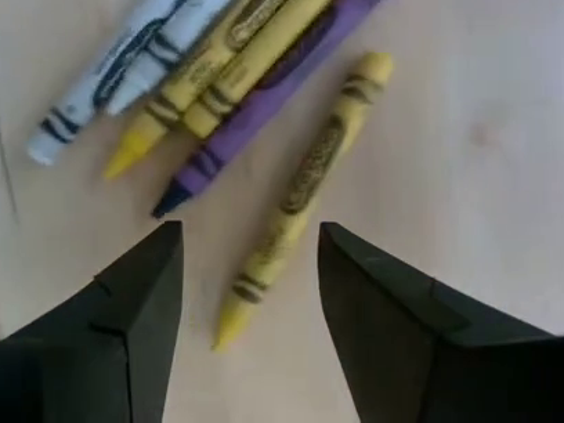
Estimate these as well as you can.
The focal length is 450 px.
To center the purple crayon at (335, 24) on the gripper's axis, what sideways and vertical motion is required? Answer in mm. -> right: 20 millimeters, up: 51 millimeters
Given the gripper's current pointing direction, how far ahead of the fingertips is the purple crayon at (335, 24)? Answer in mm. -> 25 millimeters
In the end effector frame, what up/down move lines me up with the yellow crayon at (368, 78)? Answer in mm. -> up: 38 millimeters
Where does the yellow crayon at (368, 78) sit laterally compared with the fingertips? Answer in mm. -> right: 29 millimeters
